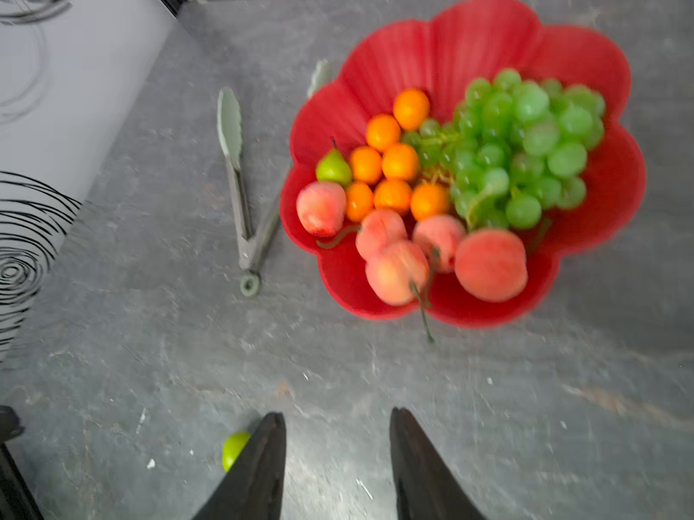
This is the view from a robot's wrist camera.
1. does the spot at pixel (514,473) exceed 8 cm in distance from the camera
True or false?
true
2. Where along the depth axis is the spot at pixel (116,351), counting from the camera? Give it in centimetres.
around 36.1 cm
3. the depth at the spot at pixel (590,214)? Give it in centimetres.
around 18.5 cm
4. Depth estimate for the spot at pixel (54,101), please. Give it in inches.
around 18.0 in
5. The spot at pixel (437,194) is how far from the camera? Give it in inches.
around 9.1 in
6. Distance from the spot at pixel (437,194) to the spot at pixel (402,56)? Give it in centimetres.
around 13.4 cm
